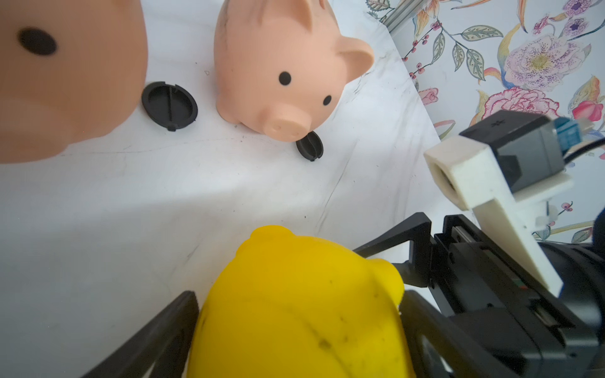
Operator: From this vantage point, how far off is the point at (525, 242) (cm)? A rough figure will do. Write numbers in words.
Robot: ten centimetres
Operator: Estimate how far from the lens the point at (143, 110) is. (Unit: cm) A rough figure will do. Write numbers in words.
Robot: fifteen centimetres
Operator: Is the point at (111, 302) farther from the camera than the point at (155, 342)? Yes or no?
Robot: yes
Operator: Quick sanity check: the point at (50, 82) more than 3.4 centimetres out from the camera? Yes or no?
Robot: yes
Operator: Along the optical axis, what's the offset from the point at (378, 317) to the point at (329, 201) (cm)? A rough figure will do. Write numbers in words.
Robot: sixteen centimetres
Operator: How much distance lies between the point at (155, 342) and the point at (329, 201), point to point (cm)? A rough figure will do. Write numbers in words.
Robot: nineteen centimetres
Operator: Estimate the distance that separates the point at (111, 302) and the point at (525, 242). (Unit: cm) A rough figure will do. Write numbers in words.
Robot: twenty centimetres
